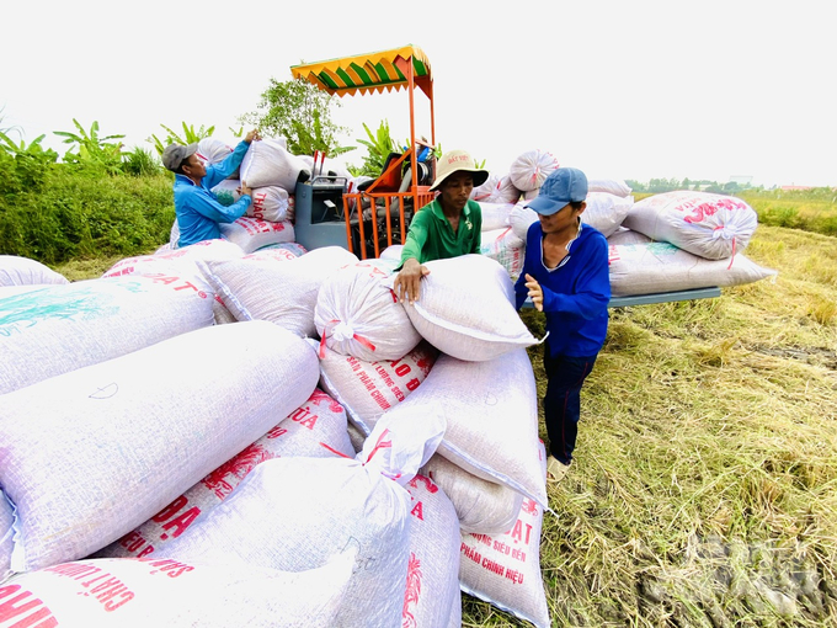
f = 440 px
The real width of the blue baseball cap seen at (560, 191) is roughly 0.17m.
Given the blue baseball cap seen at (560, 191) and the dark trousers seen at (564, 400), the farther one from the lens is the dark trousers.
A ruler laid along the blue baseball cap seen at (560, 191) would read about 0.30m.
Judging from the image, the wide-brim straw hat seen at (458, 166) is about 0.28m long.
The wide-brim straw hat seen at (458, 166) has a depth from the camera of 2.36m.
